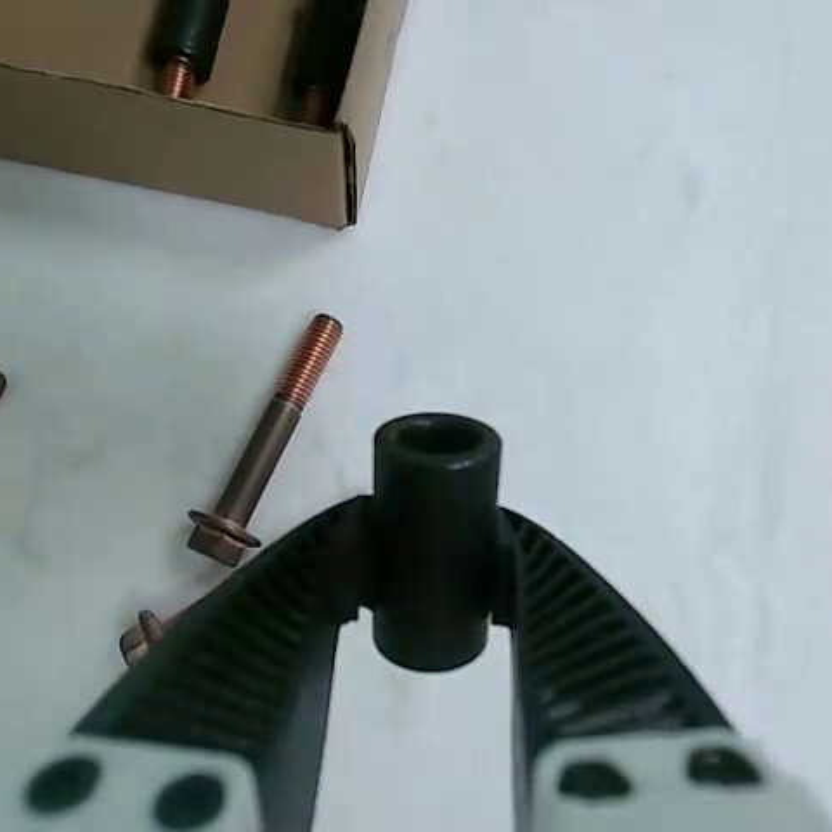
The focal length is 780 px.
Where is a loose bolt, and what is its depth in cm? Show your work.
Pixel: (269, 441)
Opposite edges: (213, 556), (299, 339)
Apparent size = √((299 - 213)² + (556 - 339)²) = 233 px
Physical size ≈ 6.7 cm
Distance from the camera = focal length × physical size / apparent size = 780 × 6.7 / 233 = 22.4 cm
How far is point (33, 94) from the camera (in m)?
0.196
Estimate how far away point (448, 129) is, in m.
0.250
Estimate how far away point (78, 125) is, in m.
0.208
